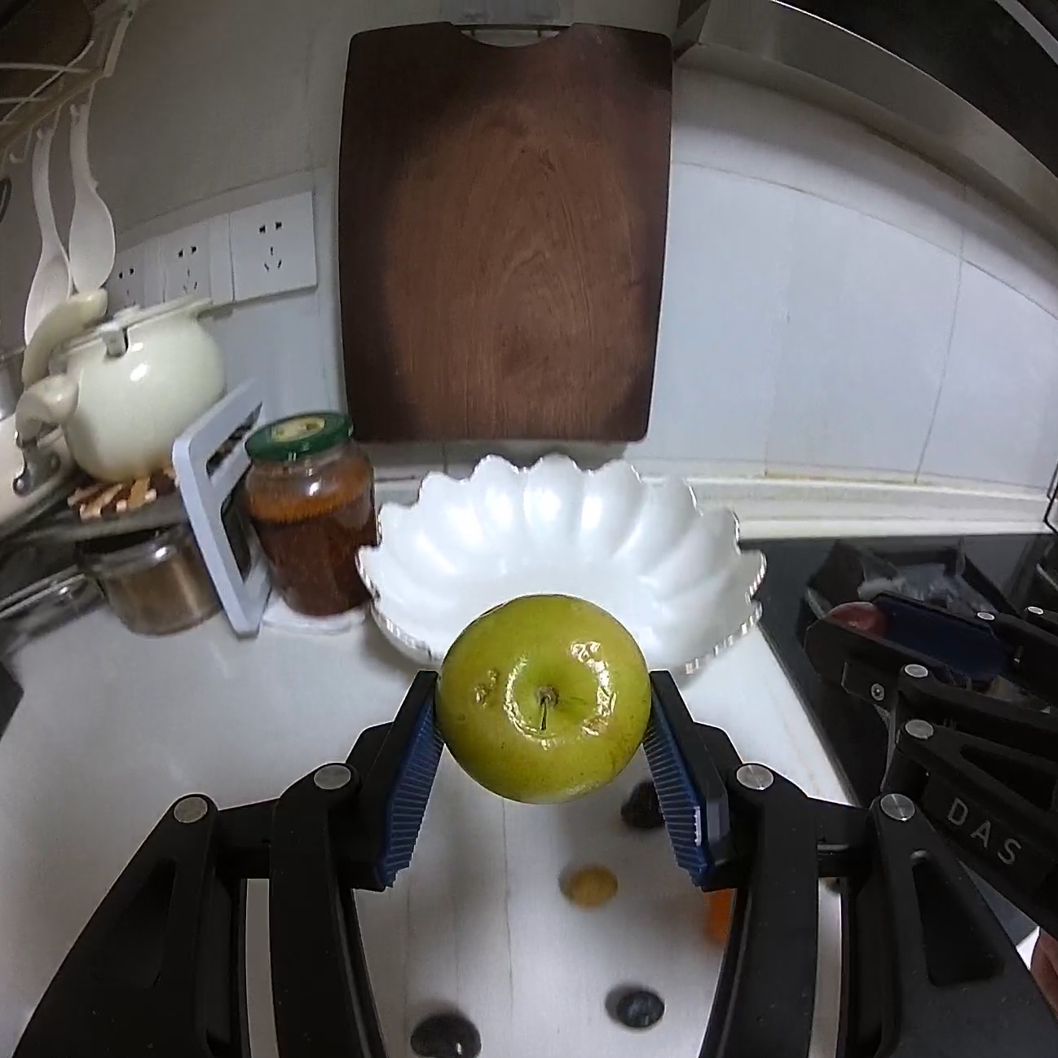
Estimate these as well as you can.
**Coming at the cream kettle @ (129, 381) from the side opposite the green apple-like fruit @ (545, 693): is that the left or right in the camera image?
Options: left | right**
left

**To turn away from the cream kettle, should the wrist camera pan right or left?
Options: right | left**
right

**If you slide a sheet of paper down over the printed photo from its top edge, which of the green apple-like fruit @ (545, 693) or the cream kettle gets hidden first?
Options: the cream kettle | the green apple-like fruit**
the cream kettle

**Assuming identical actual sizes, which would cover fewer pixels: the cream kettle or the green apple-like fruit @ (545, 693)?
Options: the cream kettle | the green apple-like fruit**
the cream kettle

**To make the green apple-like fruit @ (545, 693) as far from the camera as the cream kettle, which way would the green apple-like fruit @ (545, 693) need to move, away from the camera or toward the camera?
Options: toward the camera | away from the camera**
away from the camera

